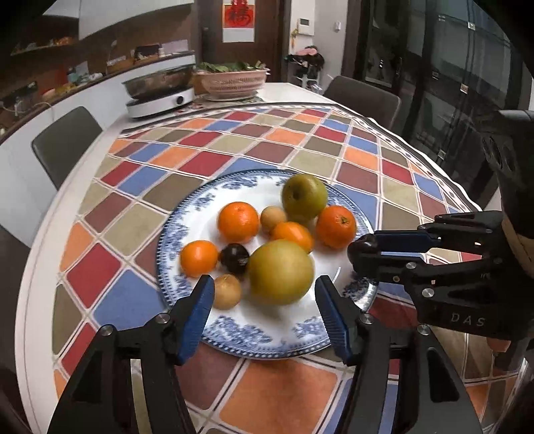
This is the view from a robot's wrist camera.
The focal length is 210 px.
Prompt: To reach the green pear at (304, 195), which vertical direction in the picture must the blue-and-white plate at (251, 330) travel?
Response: up

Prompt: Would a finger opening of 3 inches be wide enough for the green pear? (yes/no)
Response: Yes.

